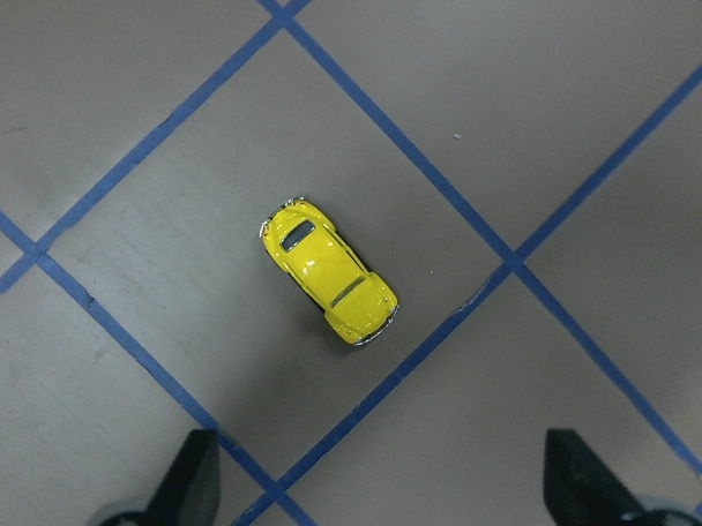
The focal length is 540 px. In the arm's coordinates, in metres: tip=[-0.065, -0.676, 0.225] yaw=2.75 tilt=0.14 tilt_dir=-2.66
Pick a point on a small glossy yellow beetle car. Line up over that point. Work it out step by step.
Small glossy yellow beetle car: pixel (303, 242)
Spot straight below the gripper: (327, 329)
Error right in the picture ≈ -0.016 m
Error up in the picture ≈ 0.063 m
Picture right, in the arm's axes = (cos(yaw), sin(yaw)) = (cos(2.75), sin(2.75)) = (-0.924, 0.382)
Picture up, in the arm's axes = (-sin(yaw), cos(yaw)) = (-0.382, -0.924)
Move = error right × picture right + error up × picture up = -0.016 × (-0.924, 0.382) + 0.063 × (-0.382, -0.924) = (-0.009, -0.064) m
New position = tip + move = (-0.065, -0.676) + (-0.009, -0.064) = (-0.074, -0.740) m
Distance to move = √((-0.009)² + (-0.064)²) = 0.065 m
Lined up to begin with (within 0.02 m)? 0.065 ≥ 0.02, so no
